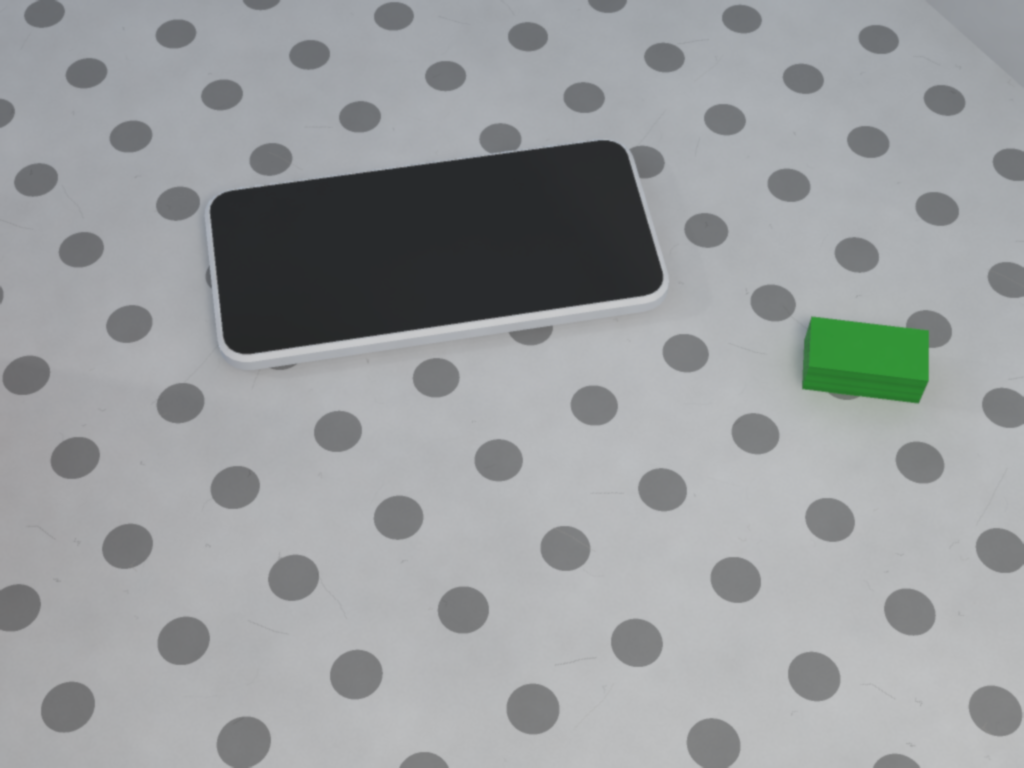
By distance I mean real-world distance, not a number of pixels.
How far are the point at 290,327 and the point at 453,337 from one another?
0.055 meters

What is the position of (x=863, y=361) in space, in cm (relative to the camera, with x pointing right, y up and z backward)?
(11.6, 0.7, -51.4)

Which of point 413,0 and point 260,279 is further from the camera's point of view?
point 413,0

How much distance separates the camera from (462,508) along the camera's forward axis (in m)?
0.499

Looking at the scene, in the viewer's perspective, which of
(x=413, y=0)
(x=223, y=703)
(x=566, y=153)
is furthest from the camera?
(x=413, y=0)

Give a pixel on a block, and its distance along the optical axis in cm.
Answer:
(866, 360), 51.4 cm

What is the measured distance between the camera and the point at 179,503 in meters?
0.499

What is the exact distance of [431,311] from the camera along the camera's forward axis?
0.530 m

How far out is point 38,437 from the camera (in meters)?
0.511

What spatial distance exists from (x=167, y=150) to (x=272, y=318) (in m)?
0.094

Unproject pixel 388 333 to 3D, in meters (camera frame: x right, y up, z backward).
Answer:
(-0.042, 0.017, -0.525)

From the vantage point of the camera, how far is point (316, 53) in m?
0.605

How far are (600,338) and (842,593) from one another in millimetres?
120

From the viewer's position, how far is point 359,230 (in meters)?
0.548

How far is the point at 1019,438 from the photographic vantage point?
51.5cm

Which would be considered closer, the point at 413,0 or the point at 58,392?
the point at 58,392

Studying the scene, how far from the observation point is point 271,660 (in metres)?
0.470

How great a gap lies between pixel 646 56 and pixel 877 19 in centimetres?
9.5
